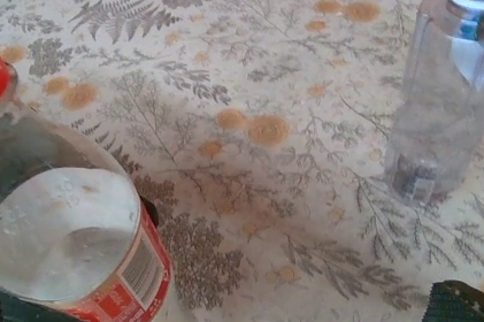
Q1. After turning the picture upside down, would the plain bluish bottle at column 474, row 27 end up nearer the top edge than the labelled bottle at column 50, row 224?
A1. no

Q2. Sweeping the plain bluish bottle at column 474, row 27 closer to the labelled bottle at column 50, row 224: fingers go on which side of the plain bluish bottle at column 474, row 27, right or left, in the camera view?
A2. right

Q3. Scanning the photo from its left edge to its right, does the centre come before or after the labelled bottle at column 50, row 224?
A3. after

Q4. Suppose a radar at the camera lens pinged once. Would the echo off the plain bluish bottle at column 474, row 27 arrive after the echo off the labelled bottle at column 50, row 224?
A4. yes

Q5. Which has less clearance from the photo's top edge, the labelled bottle at column 50, row 224 or the plain bluish bottle at column 474, row 27?
A5. the plain bluish bottle

